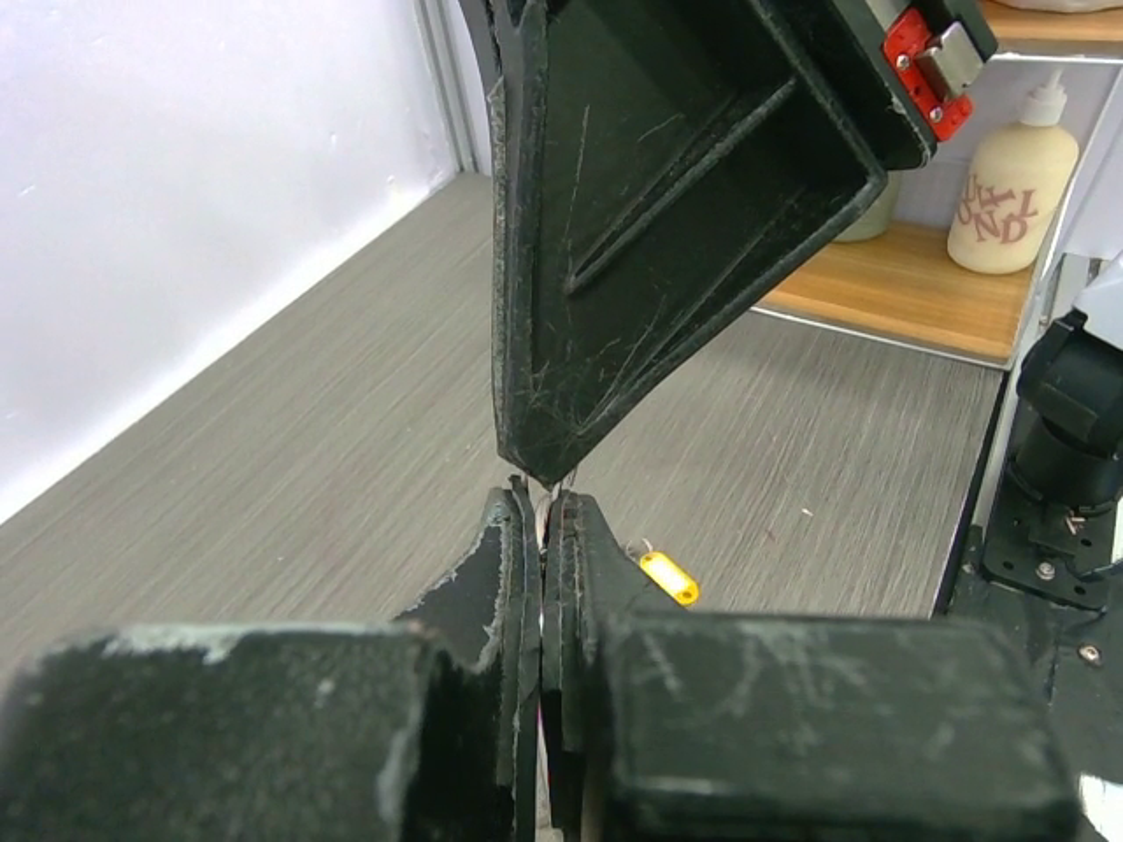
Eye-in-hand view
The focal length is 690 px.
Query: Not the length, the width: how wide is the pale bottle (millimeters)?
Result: ~79 mm.
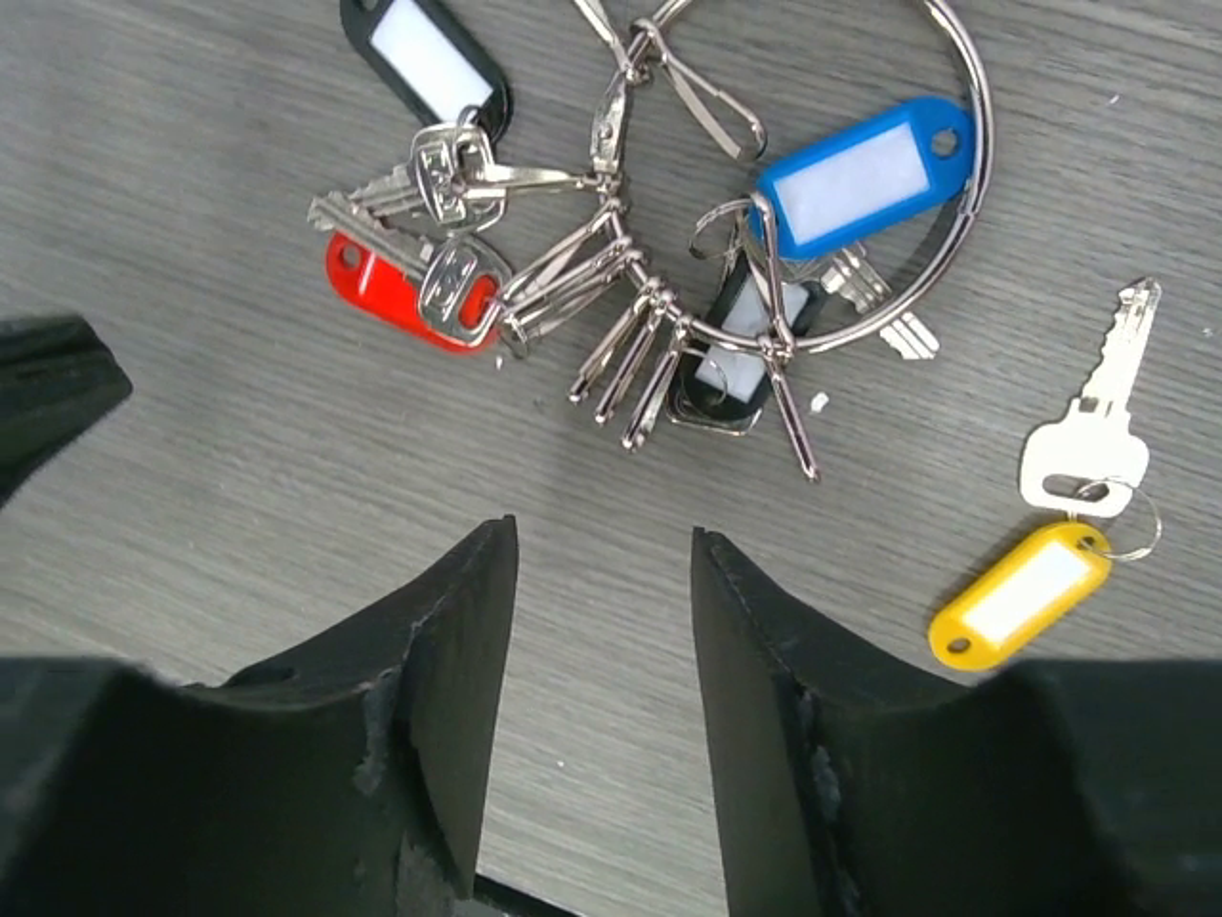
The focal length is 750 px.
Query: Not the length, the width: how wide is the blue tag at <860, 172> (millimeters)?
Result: ~22 mm.
